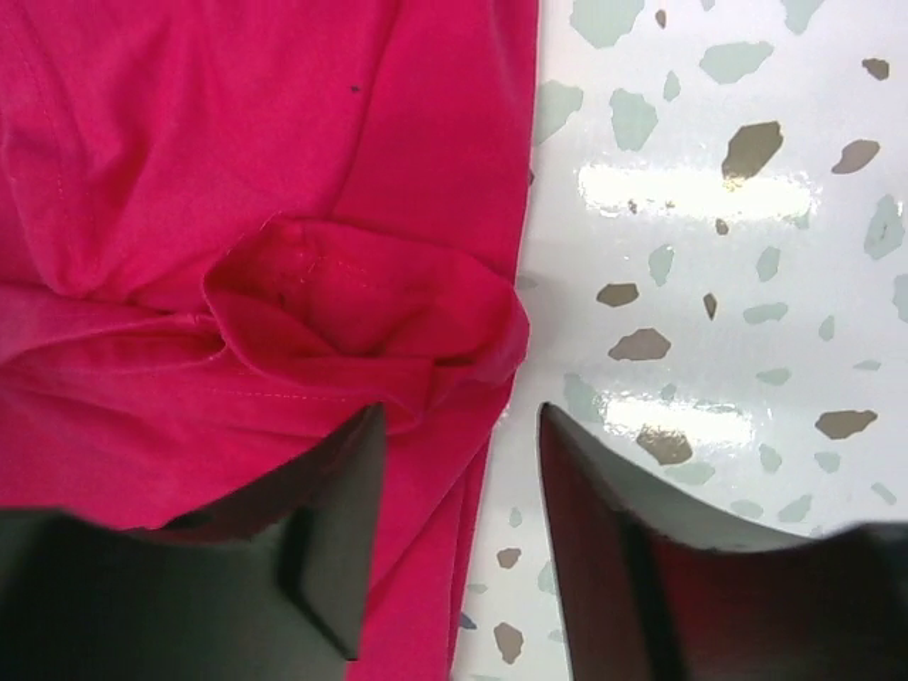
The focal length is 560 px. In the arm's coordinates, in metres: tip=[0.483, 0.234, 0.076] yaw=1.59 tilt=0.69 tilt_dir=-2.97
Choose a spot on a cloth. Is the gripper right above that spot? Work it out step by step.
Cloth: pixel (263, 199)
Going straight down, the gripper lands at: (476, 380)
Gap right in the picture ≈ -0.067 m
Gap up in the picture ≈ 0.059 m
Picture right, in the arm's axes = (cos(yaw), sin(yaw)) = (cos(1.59), sin(1.59)) = (-0.019, 1.000)
Picture up, in the arm's axes = (-sin(yaw), cos(yaw)) = (-1.000, -0.019)
Move = gap right × picture right + gap up × picture up = -0.067 × (-0.019, 1.000) + 0.059 × (-1.000, -0.019) = (-0.058, -0.068) m
Goal = tip + move = (0.483, 0.234) + (-0.058, -0.068) = (0.425, 0.166) m
Length of the move = √((-0.058)² + (-0.068)²) = 0.089 m
Lined up (within 0.02 m)? 0.089 ≥ 0.02, so no
